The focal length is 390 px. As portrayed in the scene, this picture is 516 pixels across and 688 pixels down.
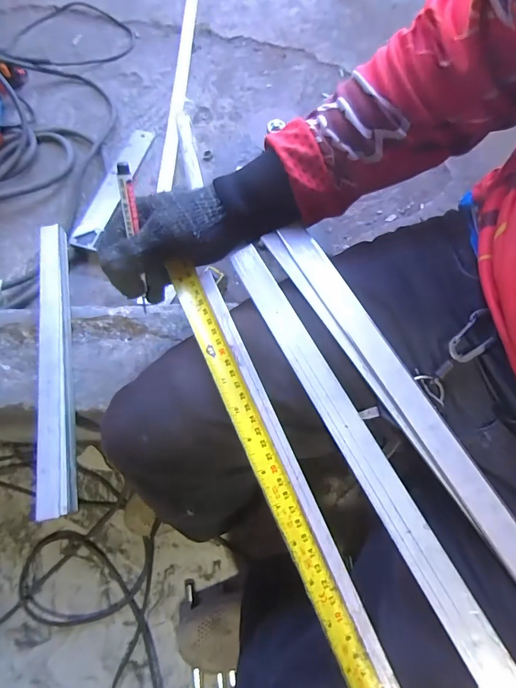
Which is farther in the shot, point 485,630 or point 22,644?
point 22,644

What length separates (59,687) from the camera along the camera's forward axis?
2.236 feet

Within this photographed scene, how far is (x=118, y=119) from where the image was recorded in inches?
31.04

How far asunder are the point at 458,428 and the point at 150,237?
0.941ft

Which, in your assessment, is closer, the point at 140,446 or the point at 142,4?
the point at 140,446

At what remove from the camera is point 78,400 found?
0.475 metres

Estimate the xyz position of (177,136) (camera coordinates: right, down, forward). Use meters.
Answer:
(-0.155, -0.401, 0.751)

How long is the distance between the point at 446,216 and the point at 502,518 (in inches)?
10.28

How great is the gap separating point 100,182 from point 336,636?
2.531 feet

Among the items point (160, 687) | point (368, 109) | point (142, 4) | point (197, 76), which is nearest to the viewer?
point (368, 109)

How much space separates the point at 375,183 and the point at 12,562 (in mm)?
893

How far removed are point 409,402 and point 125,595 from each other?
0.696m

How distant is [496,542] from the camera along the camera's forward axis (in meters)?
0.255

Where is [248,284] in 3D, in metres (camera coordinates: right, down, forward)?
(-0.008, -0.052, 0.339)

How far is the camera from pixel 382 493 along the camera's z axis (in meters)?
0.267

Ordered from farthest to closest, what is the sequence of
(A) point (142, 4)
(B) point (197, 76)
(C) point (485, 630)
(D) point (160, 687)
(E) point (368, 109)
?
(A) point (142, 4) > (B) point (197, 76) > (D) point (160, 687) > (E) point (368, 109) > (C) point (485, 630)

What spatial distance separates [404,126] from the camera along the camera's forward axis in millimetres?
301

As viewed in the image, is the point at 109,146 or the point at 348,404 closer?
the point at 348,404

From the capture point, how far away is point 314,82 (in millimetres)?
805

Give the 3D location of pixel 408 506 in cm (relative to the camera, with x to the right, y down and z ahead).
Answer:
(10.2, 11.0, 26.3)

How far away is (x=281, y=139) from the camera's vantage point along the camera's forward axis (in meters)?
0.327

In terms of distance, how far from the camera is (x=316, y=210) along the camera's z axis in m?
0.359

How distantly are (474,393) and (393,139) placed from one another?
0.696 feet
